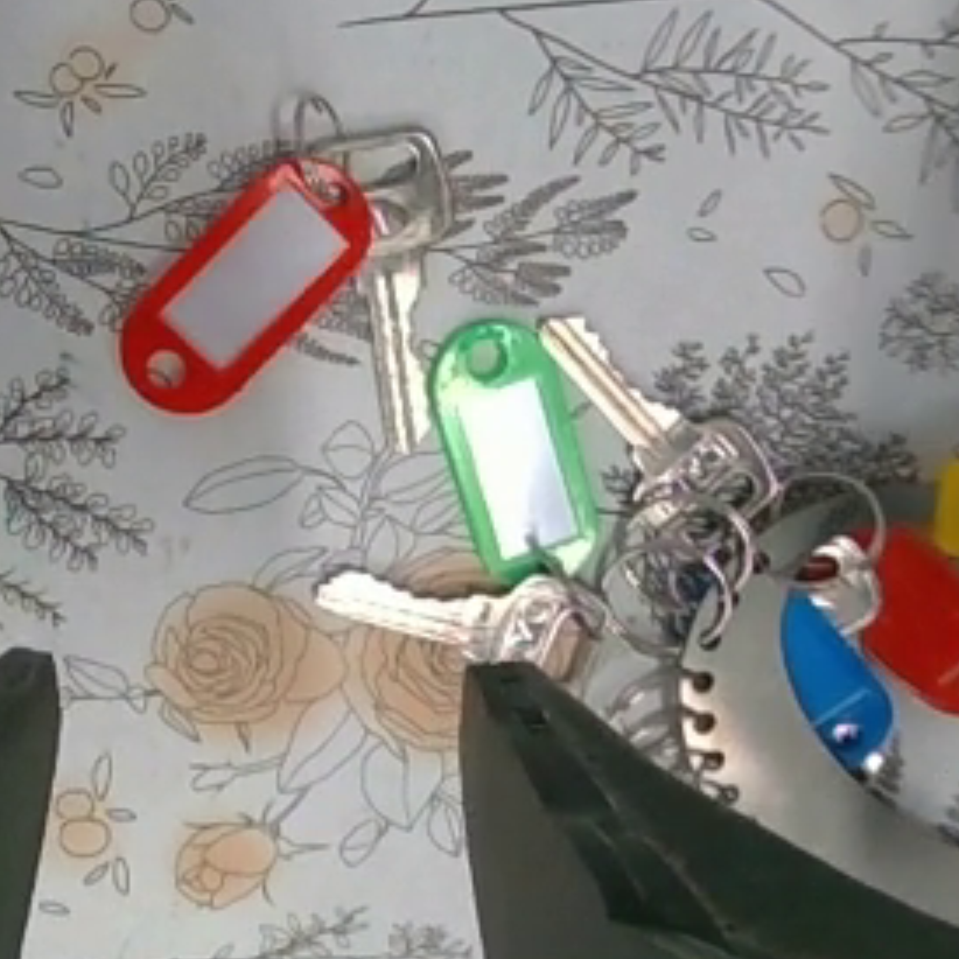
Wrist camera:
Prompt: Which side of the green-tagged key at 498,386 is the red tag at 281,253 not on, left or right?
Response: Right

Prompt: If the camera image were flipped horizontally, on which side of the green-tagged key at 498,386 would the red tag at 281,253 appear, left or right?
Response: Right

